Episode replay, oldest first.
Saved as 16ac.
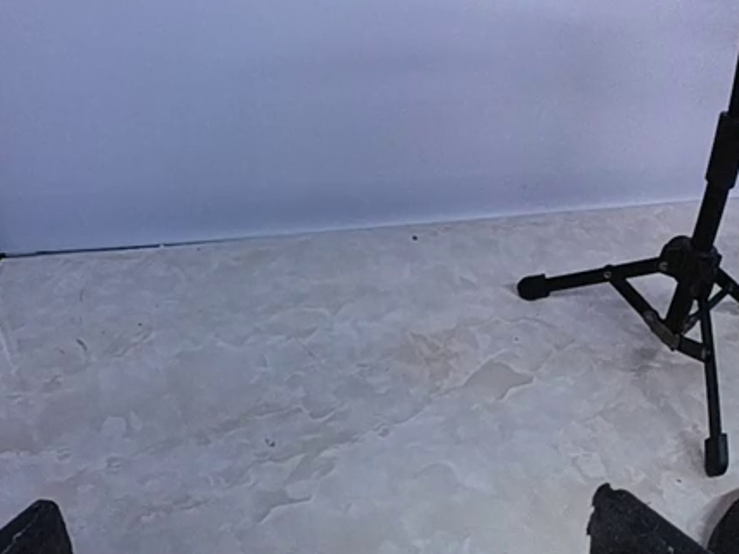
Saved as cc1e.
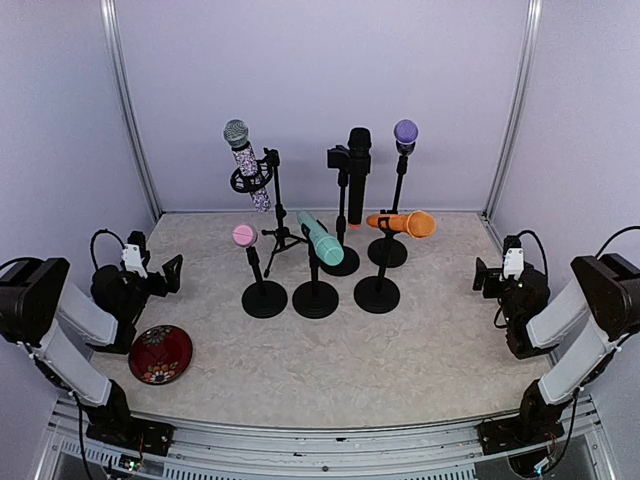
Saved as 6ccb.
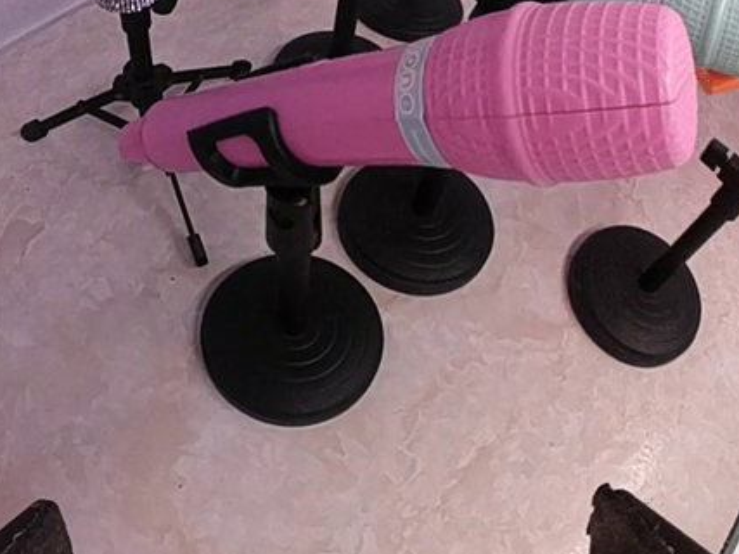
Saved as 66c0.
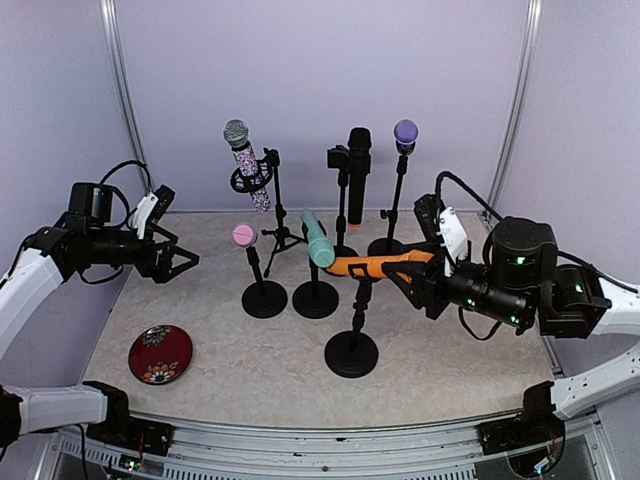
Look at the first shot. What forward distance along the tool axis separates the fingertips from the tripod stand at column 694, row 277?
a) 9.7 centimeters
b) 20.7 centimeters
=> b
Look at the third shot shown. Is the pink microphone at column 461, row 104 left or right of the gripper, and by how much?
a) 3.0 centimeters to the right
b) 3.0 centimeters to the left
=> a
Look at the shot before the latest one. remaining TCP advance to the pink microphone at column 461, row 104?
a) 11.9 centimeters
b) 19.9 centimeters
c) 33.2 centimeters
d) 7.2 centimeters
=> d
